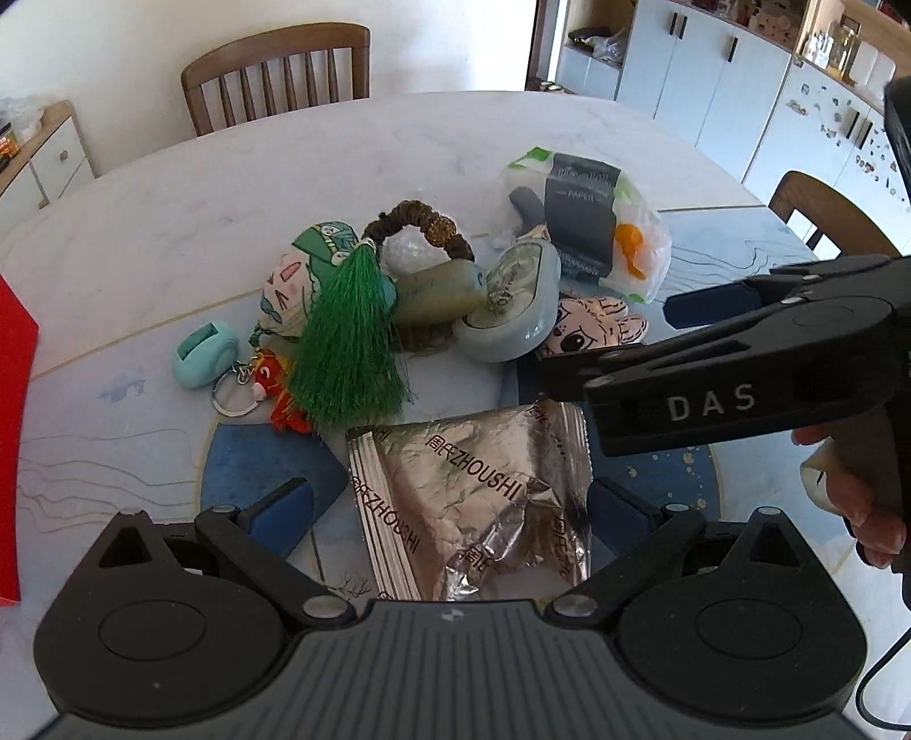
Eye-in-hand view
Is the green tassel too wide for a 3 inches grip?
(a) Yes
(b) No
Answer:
b
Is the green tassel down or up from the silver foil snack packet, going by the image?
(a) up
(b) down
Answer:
a
